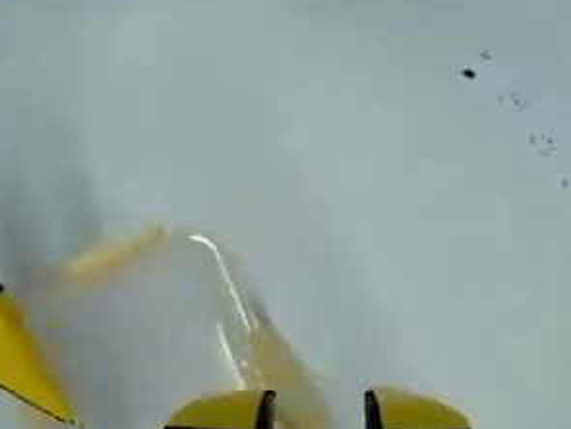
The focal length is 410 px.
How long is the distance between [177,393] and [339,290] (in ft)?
0.360

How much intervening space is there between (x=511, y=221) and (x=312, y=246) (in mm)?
134

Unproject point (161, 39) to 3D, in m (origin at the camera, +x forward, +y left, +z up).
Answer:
(0.332, 0.112, 0.155)

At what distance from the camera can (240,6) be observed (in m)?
0.347

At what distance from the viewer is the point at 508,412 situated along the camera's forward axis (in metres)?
0.191

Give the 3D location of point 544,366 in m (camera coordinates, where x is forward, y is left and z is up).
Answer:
(0.199, -0.155, -0.093)

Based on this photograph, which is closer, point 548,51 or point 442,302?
point 442,302

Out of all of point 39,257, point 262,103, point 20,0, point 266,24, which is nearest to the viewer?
point 39,257

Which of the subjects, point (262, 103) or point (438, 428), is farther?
point (262, 103)

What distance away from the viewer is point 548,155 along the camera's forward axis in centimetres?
26.3

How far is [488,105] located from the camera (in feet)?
0.935

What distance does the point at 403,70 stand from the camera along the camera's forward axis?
30.2 centimetres

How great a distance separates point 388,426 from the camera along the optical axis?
90 millimetres

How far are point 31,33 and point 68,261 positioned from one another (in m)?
0.296

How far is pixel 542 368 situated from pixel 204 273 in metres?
0.213

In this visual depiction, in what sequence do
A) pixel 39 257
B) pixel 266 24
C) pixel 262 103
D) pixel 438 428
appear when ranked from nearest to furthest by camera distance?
pixel 438 428 < pixel 39 257 < pixel 262 103 < pixel 266 24

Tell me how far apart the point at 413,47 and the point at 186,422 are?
0.325 meters

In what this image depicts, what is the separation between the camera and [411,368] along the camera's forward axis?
0.208 m

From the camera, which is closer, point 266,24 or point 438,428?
point 438,428

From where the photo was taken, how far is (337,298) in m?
0.228

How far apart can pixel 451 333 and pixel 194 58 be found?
0.280m

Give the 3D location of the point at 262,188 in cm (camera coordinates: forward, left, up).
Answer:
(26.0, 1.5, 1.7)

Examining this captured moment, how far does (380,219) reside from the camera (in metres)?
0.247
